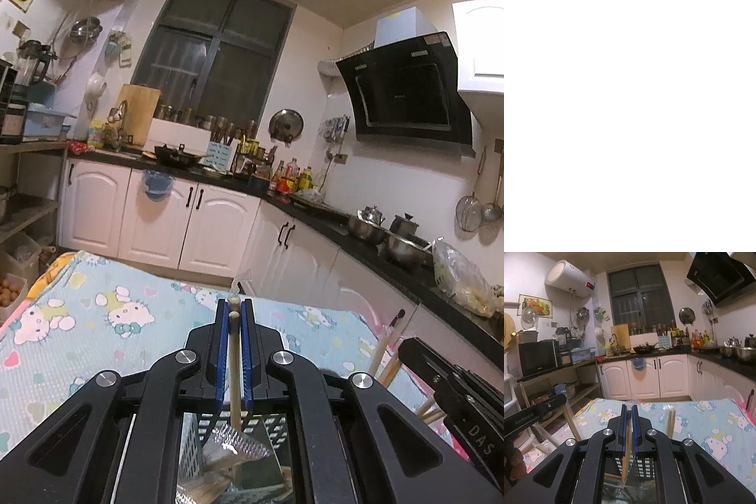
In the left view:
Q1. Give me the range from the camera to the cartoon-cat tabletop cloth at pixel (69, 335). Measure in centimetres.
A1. 28.7 centimetres

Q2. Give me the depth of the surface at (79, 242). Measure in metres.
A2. 1.340 metres

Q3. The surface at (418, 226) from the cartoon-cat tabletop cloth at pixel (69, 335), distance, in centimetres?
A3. 140.0 centimetres

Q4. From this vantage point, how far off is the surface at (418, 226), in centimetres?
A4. 109.2 centimetres

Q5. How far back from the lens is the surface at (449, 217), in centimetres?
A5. 93.0 centimetres

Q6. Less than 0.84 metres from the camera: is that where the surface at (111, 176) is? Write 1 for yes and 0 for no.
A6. 0

